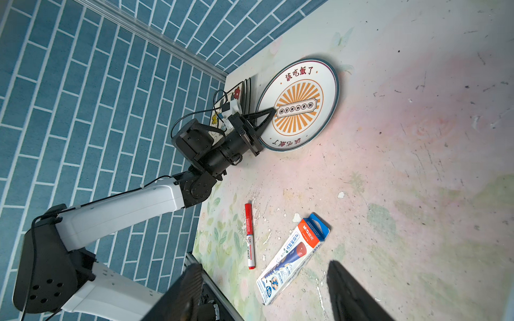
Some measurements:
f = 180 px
For the fingertips to meet the round plate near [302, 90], what sideways, vertical and forward/back shift is required?
1: left 0.098 meters, up 0.050 meters and forward 0.371 meters
2: left 0.098 meters, down 0.050 meters and forward 0.371 meters
3: right 0.098 meters, up 0.050 meters and forward 0.371 meters
4: right 0.098 meters, down 0.050 meters and forward 0.371 meters
-> 3: right 0.098 meters, up 0.050 meters and forward 0.371 meters
Please say distance from gripper finger tip until the red marker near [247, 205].
1: 0.386 meters
2: 0.575 meters
3: 1.280 meters
4: 0.858 meters
-> 1: 0.386 meters
